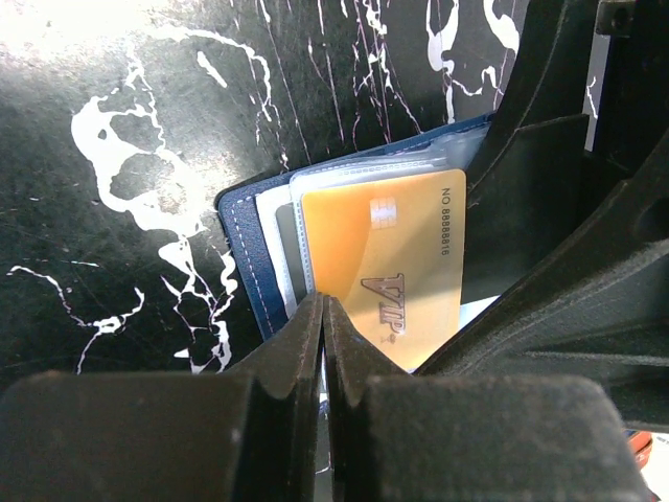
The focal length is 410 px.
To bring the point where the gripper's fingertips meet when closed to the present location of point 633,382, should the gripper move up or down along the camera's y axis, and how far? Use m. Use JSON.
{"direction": "down", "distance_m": 0.017}

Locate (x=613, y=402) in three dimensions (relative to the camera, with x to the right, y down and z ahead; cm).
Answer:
(7.9, 4.1, 11.1)

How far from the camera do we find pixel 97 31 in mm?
97

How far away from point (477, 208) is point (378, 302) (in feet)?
0.161

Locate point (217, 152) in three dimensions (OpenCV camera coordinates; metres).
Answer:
(-0.033, -0.031, 0.122)

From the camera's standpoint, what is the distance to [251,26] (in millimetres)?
118

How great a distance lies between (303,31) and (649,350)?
0.131 m

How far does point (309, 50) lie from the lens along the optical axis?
0.431ft

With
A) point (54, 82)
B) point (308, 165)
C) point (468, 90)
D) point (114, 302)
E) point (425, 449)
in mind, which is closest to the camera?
point (425, 449)

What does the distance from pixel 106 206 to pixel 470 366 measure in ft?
0.346

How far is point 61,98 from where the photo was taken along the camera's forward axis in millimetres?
96

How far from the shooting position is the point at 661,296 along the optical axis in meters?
0.099

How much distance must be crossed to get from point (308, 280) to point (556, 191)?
0.091 m

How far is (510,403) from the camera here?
3.2 cm

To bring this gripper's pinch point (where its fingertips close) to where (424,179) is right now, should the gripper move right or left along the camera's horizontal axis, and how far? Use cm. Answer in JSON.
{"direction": "right", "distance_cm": 3.4}

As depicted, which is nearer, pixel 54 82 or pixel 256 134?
pixel 54 82

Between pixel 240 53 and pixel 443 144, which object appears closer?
pixel 240 53

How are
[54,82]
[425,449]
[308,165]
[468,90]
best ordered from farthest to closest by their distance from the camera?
[468,90] → [308,165] → [54,82] → [425,449]

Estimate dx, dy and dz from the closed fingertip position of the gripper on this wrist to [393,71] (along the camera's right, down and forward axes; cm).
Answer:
(2.7, -8.7, 0.5)

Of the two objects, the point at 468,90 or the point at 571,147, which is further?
the point at 468,90

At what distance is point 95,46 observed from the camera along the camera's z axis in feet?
0.319

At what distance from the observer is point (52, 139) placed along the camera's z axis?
0.097 m

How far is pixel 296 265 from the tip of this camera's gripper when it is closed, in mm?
18

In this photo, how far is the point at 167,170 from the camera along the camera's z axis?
11.5cm

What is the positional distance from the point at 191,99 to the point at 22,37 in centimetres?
3.9

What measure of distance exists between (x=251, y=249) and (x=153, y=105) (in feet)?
0.169

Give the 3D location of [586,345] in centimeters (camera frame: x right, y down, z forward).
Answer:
(6.6, 2.3, 10.3)
